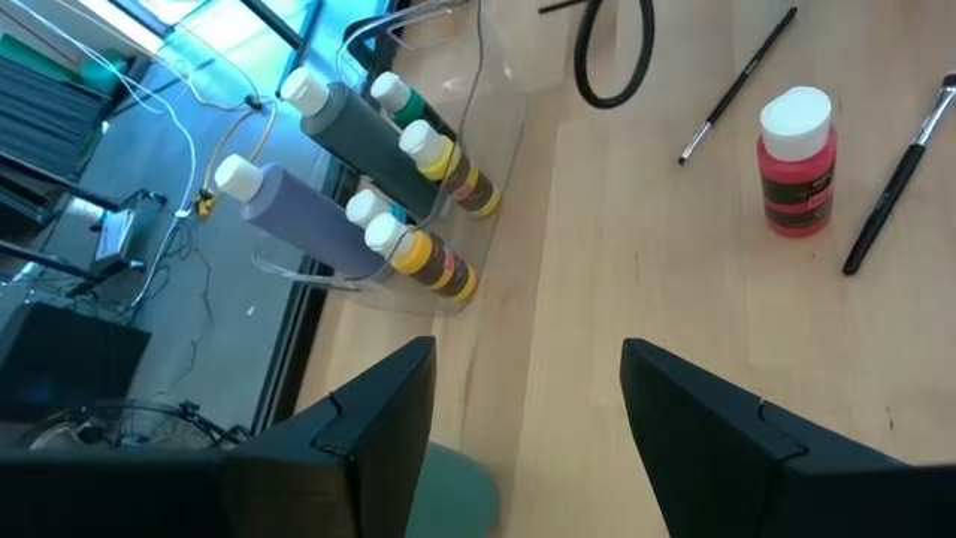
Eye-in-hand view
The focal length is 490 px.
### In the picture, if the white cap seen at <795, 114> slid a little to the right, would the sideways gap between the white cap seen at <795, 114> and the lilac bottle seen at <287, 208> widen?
Yes

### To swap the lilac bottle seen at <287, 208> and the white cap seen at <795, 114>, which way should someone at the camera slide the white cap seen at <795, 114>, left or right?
Left

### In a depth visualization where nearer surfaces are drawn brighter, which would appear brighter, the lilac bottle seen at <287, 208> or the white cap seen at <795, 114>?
The white cap

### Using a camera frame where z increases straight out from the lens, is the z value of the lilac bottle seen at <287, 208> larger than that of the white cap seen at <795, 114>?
Yes

